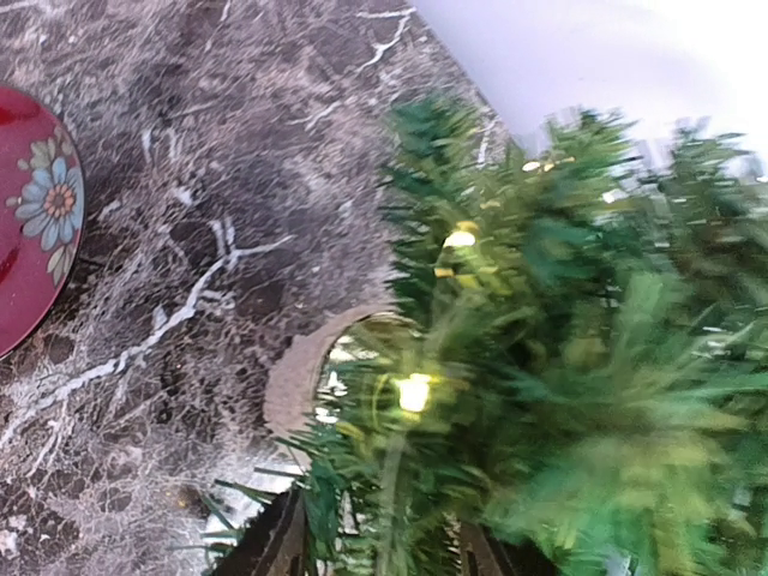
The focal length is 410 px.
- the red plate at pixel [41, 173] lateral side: left
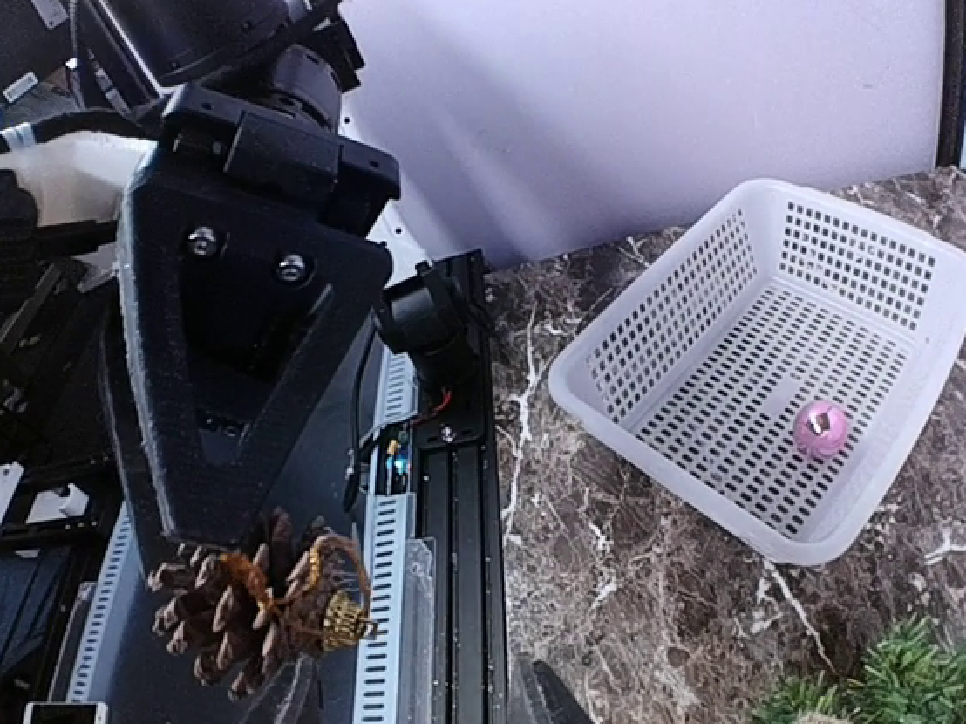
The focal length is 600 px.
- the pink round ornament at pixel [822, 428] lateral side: right
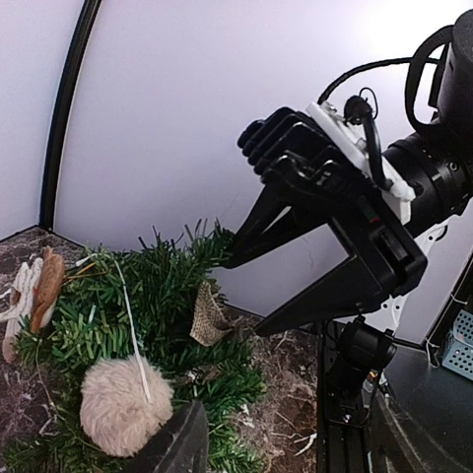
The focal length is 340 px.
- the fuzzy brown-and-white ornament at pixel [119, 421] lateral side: left
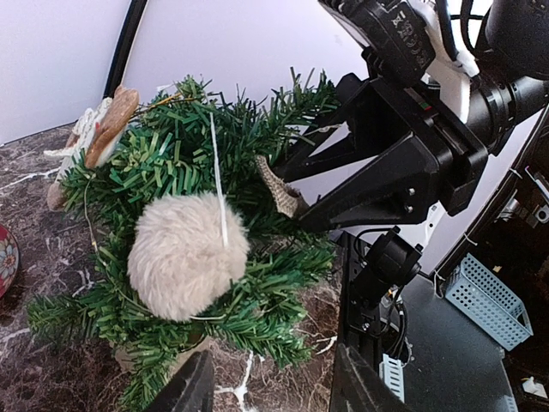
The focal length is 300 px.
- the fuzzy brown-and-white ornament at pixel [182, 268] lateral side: left
